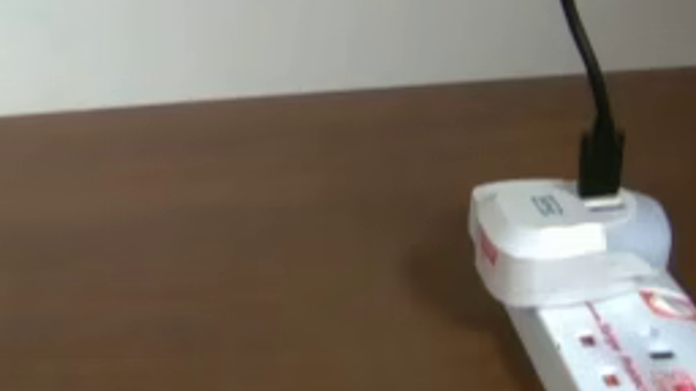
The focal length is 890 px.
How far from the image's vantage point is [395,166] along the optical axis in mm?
538

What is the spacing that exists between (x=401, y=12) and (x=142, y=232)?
25.0 centimetres

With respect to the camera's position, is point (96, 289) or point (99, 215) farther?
point (99, 215)

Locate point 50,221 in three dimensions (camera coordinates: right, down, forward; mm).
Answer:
(-166, 14, 472)

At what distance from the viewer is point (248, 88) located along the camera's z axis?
0.620 meters

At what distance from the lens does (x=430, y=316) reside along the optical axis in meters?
0.409

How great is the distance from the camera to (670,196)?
0.509 metres

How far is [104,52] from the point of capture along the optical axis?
0.588m

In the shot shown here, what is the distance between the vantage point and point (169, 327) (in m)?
0.395

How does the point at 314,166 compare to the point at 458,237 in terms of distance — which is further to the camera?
the point at 314,166

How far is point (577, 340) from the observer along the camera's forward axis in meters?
0.357

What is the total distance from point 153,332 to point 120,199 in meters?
0.129

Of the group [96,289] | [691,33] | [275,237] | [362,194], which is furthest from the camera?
[691,33]

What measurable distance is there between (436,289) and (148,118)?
262 mm

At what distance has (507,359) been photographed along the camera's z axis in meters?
0.385

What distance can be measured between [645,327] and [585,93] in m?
0.294

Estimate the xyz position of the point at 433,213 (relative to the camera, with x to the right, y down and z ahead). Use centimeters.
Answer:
(4.3, 1.0, 49.0)

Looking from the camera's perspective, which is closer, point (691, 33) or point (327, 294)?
point (327, 294)

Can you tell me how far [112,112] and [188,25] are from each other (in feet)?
0.267

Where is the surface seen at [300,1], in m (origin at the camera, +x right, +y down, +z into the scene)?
(-0.034, -0.130, 0.597)

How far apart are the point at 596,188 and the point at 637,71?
30.7 cm

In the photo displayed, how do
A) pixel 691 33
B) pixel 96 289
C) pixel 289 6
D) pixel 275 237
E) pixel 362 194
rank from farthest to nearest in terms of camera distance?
pixel 691 33
pixel 289 6
pixel 362 194
pixel 275 237
pixel 96 289

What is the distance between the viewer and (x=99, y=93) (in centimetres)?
60.2
